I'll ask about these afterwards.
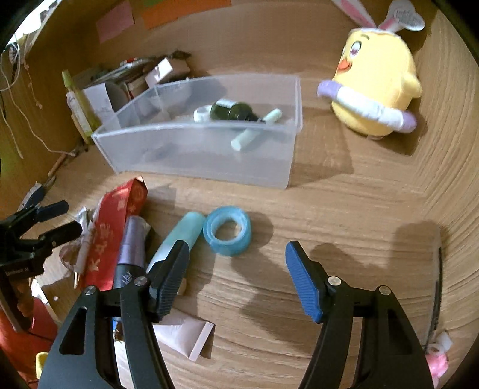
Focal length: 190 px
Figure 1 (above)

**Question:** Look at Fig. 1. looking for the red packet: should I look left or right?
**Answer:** Left.

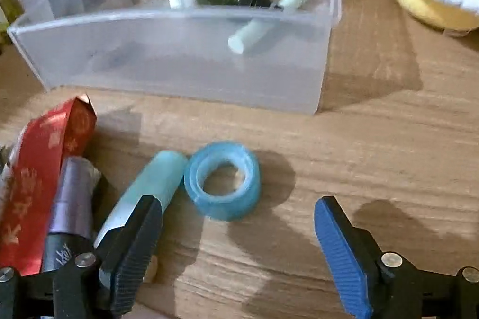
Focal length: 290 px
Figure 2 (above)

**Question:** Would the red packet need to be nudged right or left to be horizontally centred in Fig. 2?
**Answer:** Right.

